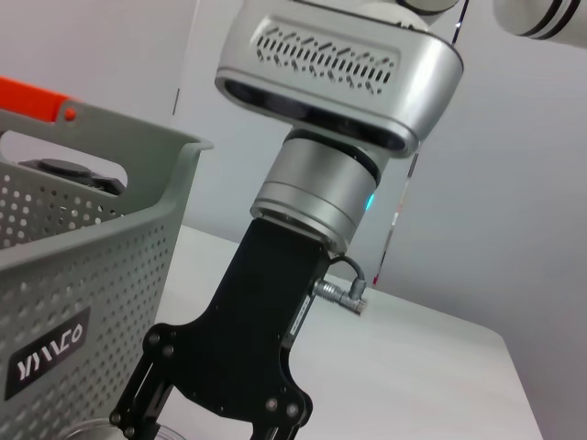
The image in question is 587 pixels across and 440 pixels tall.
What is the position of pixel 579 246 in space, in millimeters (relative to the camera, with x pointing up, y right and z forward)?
(-32, 419, 812)

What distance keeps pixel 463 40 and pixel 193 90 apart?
41.8 cm

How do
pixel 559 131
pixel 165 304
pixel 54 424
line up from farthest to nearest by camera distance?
1. pixel 559 131
2. pixel 165 304
3. pixel 54 424

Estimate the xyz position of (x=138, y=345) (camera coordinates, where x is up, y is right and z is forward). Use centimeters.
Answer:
(-8.1, -9.9, 37.4)

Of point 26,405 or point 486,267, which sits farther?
point 486,267

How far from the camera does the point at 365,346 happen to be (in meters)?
0.62

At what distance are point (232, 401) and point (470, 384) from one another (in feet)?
1.46

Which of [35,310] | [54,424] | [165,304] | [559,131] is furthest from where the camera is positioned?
[559,131]

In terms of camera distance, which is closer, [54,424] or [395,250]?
[54,424]

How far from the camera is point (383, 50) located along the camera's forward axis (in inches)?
8.16

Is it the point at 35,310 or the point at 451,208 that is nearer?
the point at 35,310

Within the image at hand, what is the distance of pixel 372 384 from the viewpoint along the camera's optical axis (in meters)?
0.54

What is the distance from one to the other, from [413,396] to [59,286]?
39.8 centimetres

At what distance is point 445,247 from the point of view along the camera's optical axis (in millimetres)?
867

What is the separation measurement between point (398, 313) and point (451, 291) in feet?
0.49

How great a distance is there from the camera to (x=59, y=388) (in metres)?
0.27

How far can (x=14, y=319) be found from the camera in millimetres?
217

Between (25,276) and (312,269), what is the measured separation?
0.377 feet

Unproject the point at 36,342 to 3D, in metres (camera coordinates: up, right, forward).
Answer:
(-0.050, -0.105, 0.236)

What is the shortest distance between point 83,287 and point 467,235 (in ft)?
2.29

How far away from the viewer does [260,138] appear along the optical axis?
35.53 inches

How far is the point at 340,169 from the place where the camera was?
252 mm

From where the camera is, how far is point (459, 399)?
1.860 feet
